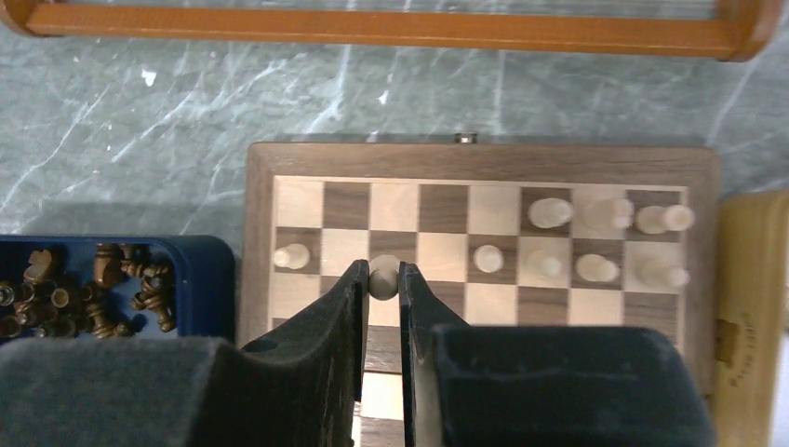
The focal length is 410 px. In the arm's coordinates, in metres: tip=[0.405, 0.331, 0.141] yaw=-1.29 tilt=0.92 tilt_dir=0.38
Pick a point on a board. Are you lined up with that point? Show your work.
Board: pixel (428, 209)
Where the gripper would land, going straight down: (386, 272)
Gap right in the image ≈ 0.009 m
Gap up in the image ≈ 0.030 m
Image right, in the arm's axes = (cos(yaw), sin(yaw)) = (cos(-1.29), sin(-1.29)) = (0.277, -0.961)
Image up, in the arm's axes = (-sin(yaw), cos(yaw)) = (0.961, 0.277)
Move = gap right · image right + gap up · image up = 0.009 · (0.277, -0.961) + 0.030 · (0.961, 0.277) = (0.031, 0.000) m
Goal = tip + move = (0.405, 0.331) + (0.031, 0.000) = (0.436, 0.331) m
Length of the move = √(0.031² + 0.000²) = 0.031 m
Lined up (within 0.02 m)? 0.031 ≥ 0.02, so no
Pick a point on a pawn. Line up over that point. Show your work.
Pawn: pixel (291, 256)
Where the gripper would land, going straight down: (386, 272)
Gap right in the image ≈ -0.077 m
Gap up in the image ≈ 0.001 m
Image right, in the arm's axes = (cos(yaw), sin(yaw)) = (cos(-1.29), sin(-1.29)) = (0.277, -0.961)
Image up, in the arm's axes = (-sin(yaw), cos(yaw)) = (0.961, 0.277)
Move = gap right · image right + gap up · image up = -0.077 · (0.277, -0.961) + 0.001 · (0.961, 0.277) = (-0.020, 0.074) m
Goal = tip + move = (0.405, 0.331) + (-0.020, 0.074) = (0.385, 0.405) m
Length of the move = √((-0.020)² + 0.074²) = 0.077 m
Lined up to begin with (within 0.02 m)? 0.077 ≥ 0.02, so no
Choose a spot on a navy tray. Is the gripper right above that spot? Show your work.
Navy tray: pixel (198, 253)
Where the gripper would land, going straight down: (386, 272)
Gap right in the image ≈ -0.135 m
Gap up in the image ≈ 0.002 m
Image right, in the arm's axes = (cos(yaw), sin(yaw)) = (cos(-1.29), sin(-1.29)) = (0.277, -0.961)
Image up, in the arm's axes = (-sin(yaw), cos(yaw)) = (0.961, 0.277)
Move = gap right · image right + gap up · image up = -0.135 · (0.277, -0.961) + 0.002 · (0.961, 0.277) = (-0.035, 0.130) m
Goal = tip + move = (0.405, 0.331) + (-0.035, 0.130) = (0.370, 0.461) m
Length of the move = √((-0.035)² + 0.130²) = 0.135 m
Lined up (within 0.02 m)? 0.135 ≥ 0.02, so no
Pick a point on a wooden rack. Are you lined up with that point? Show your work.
Wooden rack: pixel (727, 37)
Where the gripper would land, going straight down: (386, 272)
Gap right in the image ≈ 0.182 m
Gap up in the image ≈ 0.130 m
Image right, in the arm's axes = (cos(yaw), sin(yaw)) = (cos(-1.29), sin(-1.29)) = (0.277, -0.961)
Image up, in the arm's axes = (-sin(yaw), cos(yaw)) = (0.961, 0.277)
Move = gap right · image right + gap up · image up = 0.182 · (0.277, -0.961) + 0.130 · (0.961, 0.277) = (0.175, -0.139) m
Goal = tip + move = (0.405, 0.331) + (0.175, -0.139) = (0.580, 0.192) m
Length of the move = √(0.175² + (-0.139)²) = 0.223 m
Lined up (within 0.02 m)? 0.223 ≥ 0.02, so no
